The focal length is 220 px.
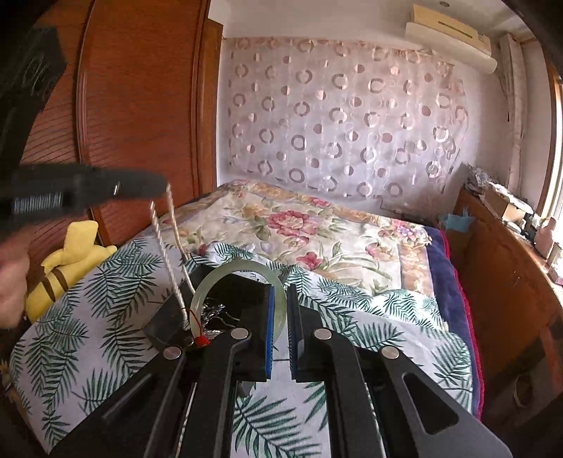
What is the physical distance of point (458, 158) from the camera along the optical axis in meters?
1.33

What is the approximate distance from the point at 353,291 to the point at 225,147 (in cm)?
199.6

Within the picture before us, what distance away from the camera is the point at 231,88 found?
1.76m

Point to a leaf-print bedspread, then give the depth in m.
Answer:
[106,282], 0.297 m

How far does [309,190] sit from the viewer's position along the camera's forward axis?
2041 millimetres

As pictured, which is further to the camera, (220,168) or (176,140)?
(220,168)

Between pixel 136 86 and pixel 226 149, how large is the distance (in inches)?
59.27

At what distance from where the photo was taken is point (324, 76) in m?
1.46

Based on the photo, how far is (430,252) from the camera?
936 mm

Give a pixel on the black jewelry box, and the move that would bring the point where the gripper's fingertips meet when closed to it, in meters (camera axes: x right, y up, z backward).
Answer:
(176, 317), offset (-0.130, -0.062, -0.104)

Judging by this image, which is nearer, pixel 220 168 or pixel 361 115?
pixel 361 115

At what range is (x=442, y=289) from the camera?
0.72 metres

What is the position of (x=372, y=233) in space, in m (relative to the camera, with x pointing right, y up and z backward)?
(0.484, 0.019, -1.066)

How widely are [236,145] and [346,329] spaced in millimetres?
2151

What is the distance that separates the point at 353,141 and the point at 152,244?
1.77 m

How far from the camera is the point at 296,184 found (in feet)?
6.76

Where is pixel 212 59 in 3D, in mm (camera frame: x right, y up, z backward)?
(-655, 1721, -1492)

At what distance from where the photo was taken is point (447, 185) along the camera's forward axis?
4.892ft

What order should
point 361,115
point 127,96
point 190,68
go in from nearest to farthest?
point 127,96
point 190,68
point 361,115
